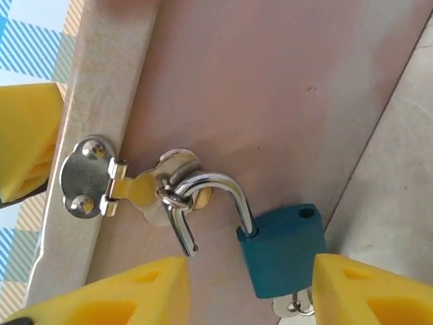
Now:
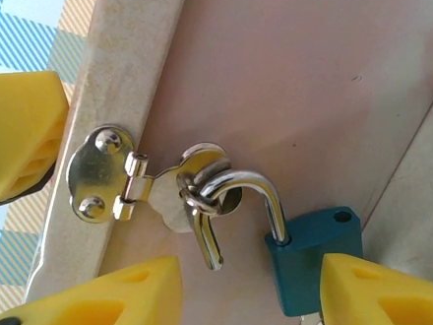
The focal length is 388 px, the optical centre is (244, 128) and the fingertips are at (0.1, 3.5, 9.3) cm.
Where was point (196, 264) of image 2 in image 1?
[174, 252]
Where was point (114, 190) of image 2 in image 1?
[100, 190]
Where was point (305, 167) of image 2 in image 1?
[271, 167]
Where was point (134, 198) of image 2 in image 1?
[117, 197]
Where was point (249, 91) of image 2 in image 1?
[217, 101]
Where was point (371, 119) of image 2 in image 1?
[328, 124]
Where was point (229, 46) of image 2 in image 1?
[198, 64]
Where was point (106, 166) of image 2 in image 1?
[93, 171]
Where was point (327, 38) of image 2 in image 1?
[283, 54]
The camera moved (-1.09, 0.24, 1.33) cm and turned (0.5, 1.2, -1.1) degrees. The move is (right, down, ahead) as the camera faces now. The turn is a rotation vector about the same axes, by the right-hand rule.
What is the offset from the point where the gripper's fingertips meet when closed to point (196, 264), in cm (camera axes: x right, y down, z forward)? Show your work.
Same point in image 1: (174, 252)
Lens distortion: small
With the camera's turn undone = (174, 252) rotated by (-0.5, -1.2, 1.1) degrees = (163, 255)
Parallax in x = 163 − 196 = -33 px
Pixels from centre = 163 − 244 = -81 px
Depth = (focal length × move right − pixels from centre × move ahead) / parallax = (388 × (-1.09) − (-81) × 1.33) / (-33) = (-422.92 − (-107.73)) / (-33) = -315.19 / (-33) = 9.6 cm
Right of the camera = (x − centre x) × depth / focal length = (196 − 244) × 9.6 / 388 = -1.2 cm
Down from the camera = (y − centre y) × depth / focal length = (264 − 128) × 9.6 / 388 = 3.4 cm
From the fingertips = (right, down, depth) − fingertips = (-1.2, 3.4, 9.6) − (0.1, 3.5, 9.3) = (-1.3, -0.1, 0.3) cm
If I closed now, would that point be between the fingertips? yes
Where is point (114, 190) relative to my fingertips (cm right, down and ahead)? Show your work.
Same point in image 1: (100, 190)
Lens distortion: small
With the camera's turn undone = (100, 190) rotated by (-0.5, -1.2, 1.1) degrees = (89, 191)
Parallax in x = 89 − 114 = -25 px
Pixels from centre = 89 − 244 = -155 px
Depth = (focal length × move right − pixels from centre × move ahead) / parallax = (388 × (-1.09) − (-155) × 1.33) / (-25) = (-422.92 − (-206.15)) / (-25) = -216.77 / (-25) = 8.7 cm
Right of the camera = (x − centre x) × depth / focal length = (114 − 244) × 8.7 / 388 = -2.9 cm
Down from the camera = (y − centre y) × depth / focal length = (190 − 128) × 8.7 / 388 = 1.4 cm
From the fingertips = (right, down, depth) − fingertips = (-2.9, 1.4, 8.7) − (0.1, 3.5, 9.3) = (-3.0, -2.1, -0.6) cm
If I closed now, would that point be between the fingertips? no
